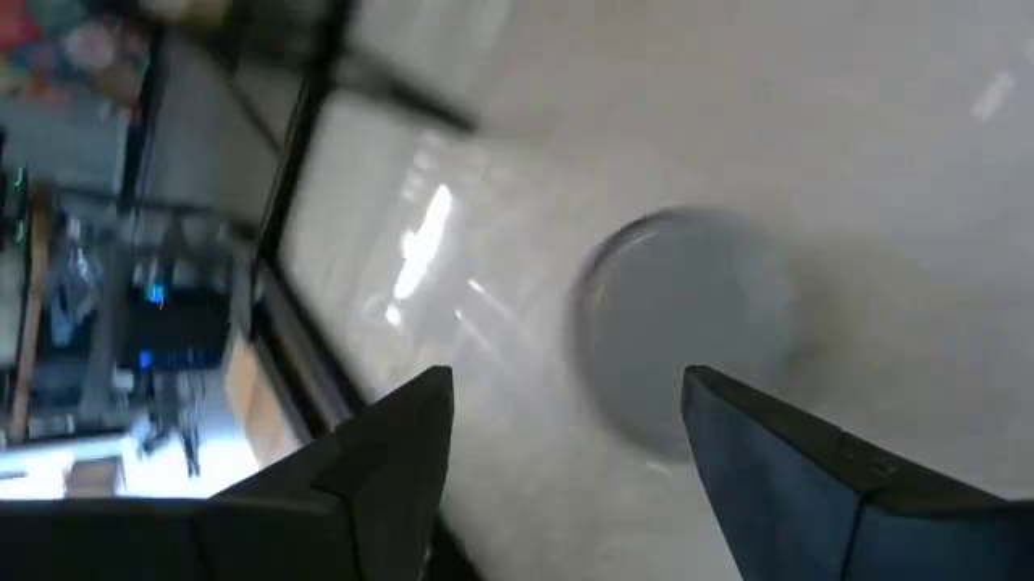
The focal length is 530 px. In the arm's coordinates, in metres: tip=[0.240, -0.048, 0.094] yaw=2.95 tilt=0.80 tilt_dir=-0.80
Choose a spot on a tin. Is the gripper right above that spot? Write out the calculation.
Tin: pixel (687, 338)
Spot straight below the gripper: (750, 364)
Gap right in the image ≈ -0.025 m
Gap up in the image ≈ 0.010 m
Image right, in the arm's axes = (cos(yaw), sin(yaw)) = (cos(2.95), sin(2.95)) = (-0.982, 0.190)
Image up, in the arm's axes = (-sin(yaw), cos(yaw)) = (-0.190, -0.982)
Move = gap right × image right + gap up × image up = -0.025 × (-0.982, 0.190) + 0.010 × (-0.190, -0.982) = (0.023, -0.015) m
Goal = tip + move = (0.240, -0.048) + (0.023, -0.015) = (0.263, -0.063) m
Length of the move = √(0.023² + (-0.015)²) = 0.027 m
Lined up (within 0.02 m)? 0.027 ≥ 0.02, so no
